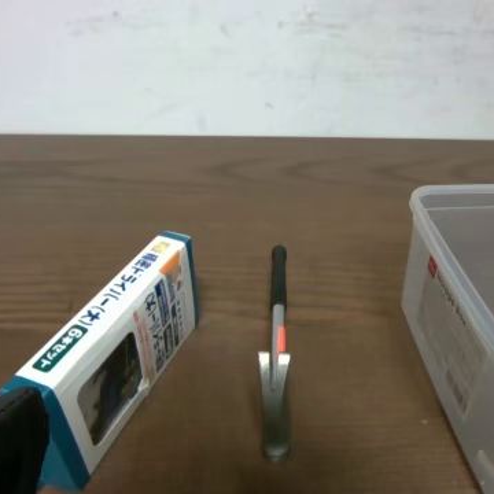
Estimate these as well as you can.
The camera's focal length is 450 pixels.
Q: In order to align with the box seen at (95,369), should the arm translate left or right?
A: Left
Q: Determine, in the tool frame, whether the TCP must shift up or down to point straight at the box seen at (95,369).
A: Down
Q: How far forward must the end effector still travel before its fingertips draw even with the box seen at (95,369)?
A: 96 millimeters
